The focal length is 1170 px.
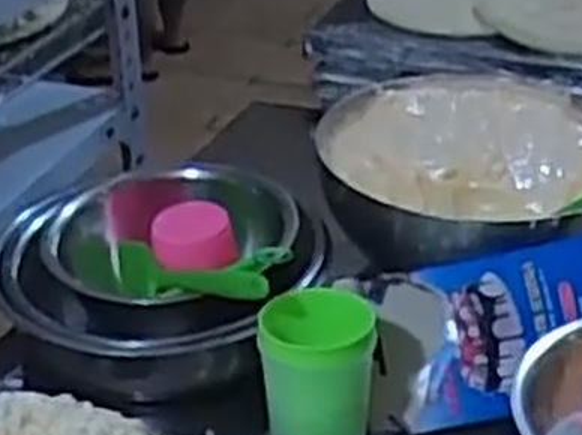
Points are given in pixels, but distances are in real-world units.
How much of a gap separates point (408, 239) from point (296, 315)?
0.424 ft

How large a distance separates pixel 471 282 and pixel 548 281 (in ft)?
0.18

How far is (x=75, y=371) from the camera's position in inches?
34.51

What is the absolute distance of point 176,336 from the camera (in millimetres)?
816

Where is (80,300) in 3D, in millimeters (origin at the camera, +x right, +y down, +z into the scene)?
(-153, 60, 860)

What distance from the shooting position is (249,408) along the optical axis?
2.884 feet

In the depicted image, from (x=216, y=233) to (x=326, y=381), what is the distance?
0.631 feet

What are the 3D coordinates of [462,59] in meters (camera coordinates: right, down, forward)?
(0.189, -0.174, 1.272)

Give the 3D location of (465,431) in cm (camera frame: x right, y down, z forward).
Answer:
(12.3, 15.0, 81.9)

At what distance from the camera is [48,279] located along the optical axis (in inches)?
34.31

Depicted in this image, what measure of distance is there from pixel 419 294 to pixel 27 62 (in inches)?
20.63

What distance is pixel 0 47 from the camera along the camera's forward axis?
1164mm

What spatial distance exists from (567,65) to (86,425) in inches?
28.92

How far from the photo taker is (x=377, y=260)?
95.1 centimetres

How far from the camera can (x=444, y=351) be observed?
84.1 centimetres

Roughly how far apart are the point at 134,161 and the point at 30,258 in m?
0.28

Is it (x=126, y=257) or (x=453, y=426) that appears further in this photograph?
(x=126, y=257)

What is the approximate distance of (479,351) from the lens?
32.35 inches

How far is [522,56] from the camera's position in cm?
124.7

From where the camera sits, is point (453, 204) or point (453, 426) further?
point (453, 204)
